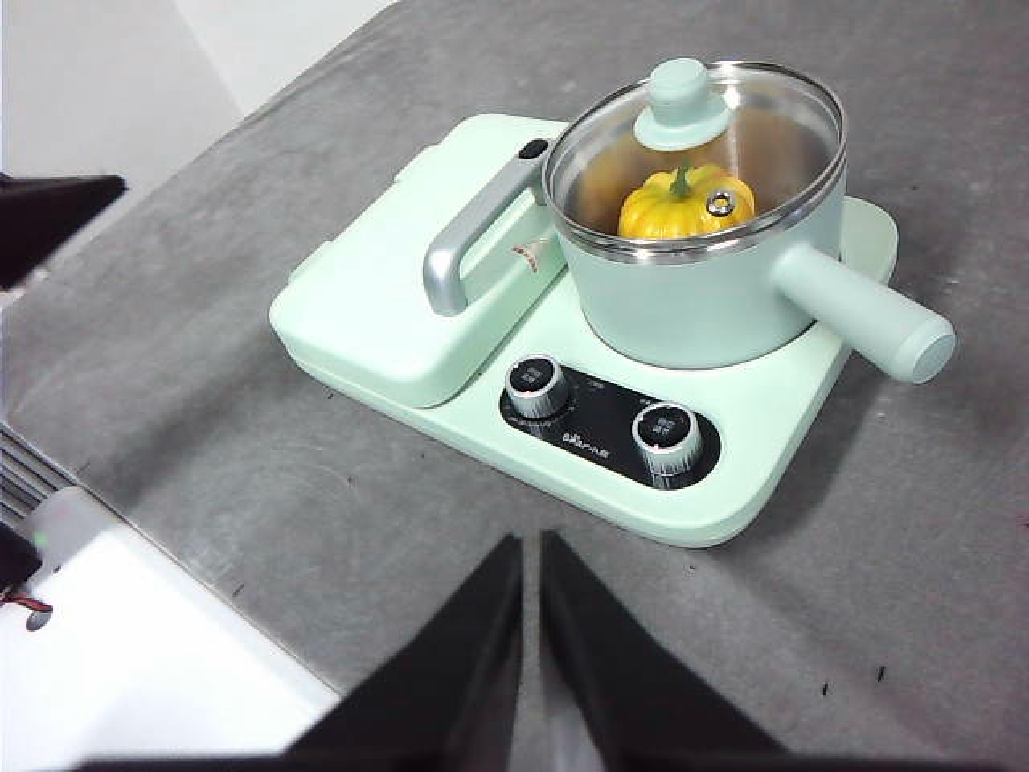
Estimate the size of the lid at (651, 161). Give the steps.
Real size ≈ 15.7 cm
Endpoints: (547, 161), (843, 161)
Apparent size = 843 - 547 = 296 px
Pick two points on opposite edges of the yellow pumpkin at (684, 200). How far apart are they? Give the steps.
Real size ≈ 7.6 cm
Endpoints: (622, 204), (752, 197)
Apparent size = √((752 - 622)² + (204 - 197)²) = 130 px
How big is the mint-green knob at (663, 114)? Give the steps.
Real size ≈ 4.3 cm
Endpoints: (635, 132), (709, 87)
Apparent size = √((709 - 635)² + (132 - 87)²) = 87 px
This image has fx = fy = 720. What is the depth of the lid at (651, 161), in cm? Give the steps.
Distance from the camera = focal length · real size / apparent size = 720 · 15.7 / 296 = 38.2 cm
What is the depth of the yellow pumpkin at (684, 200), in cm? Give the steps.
Distance from the camera = focal length · real size / apparent size = 720 · 7.6 / 130 = 42.1 cm
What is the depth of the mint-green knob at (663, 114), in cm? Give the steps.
Distance from the camera = focal length · real size / apparent size = 720 · 4.3 / 87 = 35.6 cm
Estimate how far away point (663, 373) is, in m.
0.408
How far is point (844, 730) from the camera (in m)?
0.321
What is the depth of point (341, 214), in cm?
72.1
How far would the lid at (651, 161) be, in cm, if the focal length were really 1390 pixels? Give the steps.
Distance from the camera = focal length · real size / apparent size = 1390 · 15.7 / 296 = 73.7 cm
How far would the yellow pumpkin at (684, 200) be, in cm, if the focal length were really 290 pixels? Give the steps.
Distance from the camera = focal length · real size / apparent size = 290 · 7.6 / 130 = 17.0 cm
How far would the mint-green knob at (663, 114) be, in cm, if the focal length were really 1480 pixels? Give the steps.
Distance from the camera = focal length · real size / apparent size = 1480 · 4.3 / 87 = 73.1 cm
